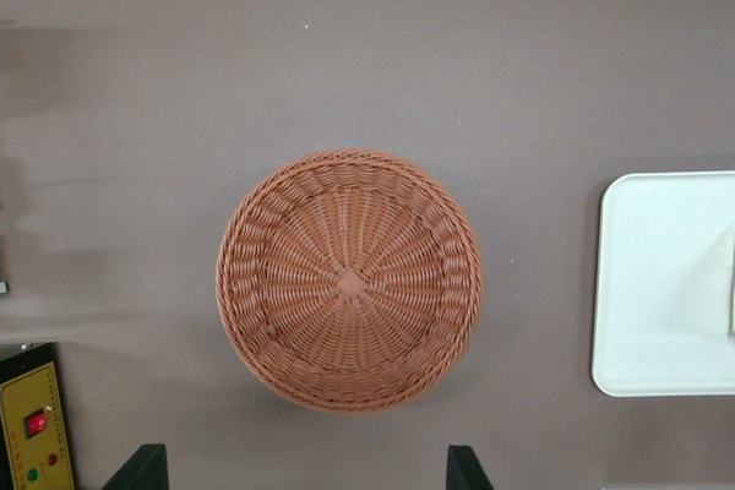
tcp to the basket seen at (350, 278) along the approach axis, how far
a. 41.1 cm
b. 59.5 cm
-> a
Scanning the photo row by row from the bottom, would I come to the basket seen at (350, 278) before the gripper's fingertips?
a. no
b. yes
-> a
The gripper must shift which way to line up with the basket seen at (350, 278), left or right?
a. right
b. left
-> a
